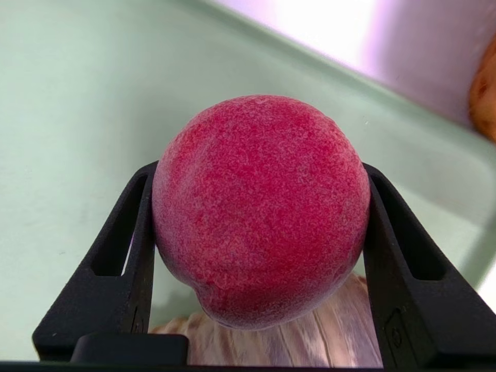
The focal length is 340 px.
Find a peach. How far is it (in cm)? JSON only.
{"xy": [262, 181], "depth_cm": 8.7}
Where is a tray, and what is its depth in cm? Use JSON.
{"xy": [48, 89], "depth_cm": 19.7}
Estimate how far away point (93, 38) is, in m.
0.193
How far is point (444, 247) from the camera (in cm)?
19.4
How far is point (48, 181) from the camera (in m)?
0.201
